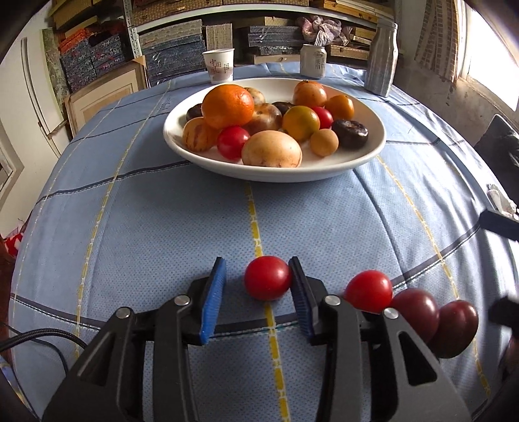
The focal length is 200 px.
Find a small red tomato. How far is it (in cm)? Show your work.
Location: (267, 277)
Opposite edges: (267, 255), (267, 300)
Apparent size = 300 - 255 = 45 px
Actual size ~ 2.5 cm
Depth = focal length * actual size / apparent size = 200 * 2.5 / 45 = 11.1 cm
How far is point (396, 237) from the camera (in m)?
0.135
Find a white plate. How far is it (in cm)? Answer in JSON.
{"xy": [272, 175], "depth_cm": 13.1}
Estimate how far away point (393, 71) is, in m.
0.301
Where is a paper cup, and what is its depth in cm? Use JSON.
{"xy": [219, 62], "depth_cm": 33.4}
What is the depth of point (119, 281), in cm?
12.1
